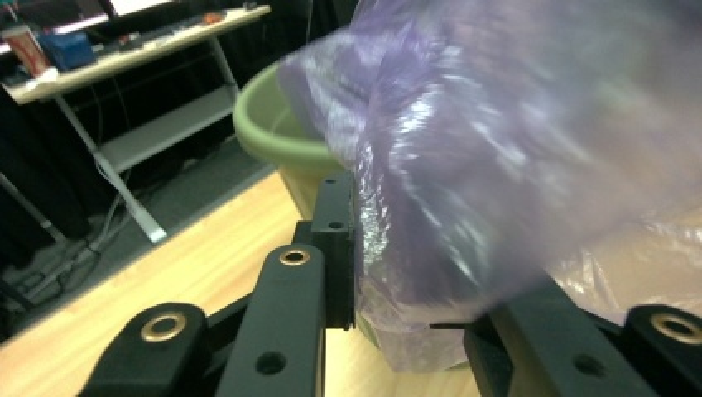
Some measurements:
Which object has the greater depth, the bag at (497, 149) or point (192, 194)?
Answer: It's point (192, 194).
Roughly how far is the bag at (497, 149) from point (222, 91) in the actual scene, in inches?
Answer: 84.6 in
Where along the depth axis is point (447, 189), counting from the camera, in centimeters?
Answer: It's about 7.6 cm away.
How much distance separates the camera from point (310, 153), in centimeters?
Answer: About 13.7 cm.
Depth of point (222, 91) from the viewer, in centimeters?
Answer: About 200.5 cm.
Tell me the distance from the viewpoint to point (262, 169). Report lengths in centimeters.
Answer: I'd say 194.0 cm.
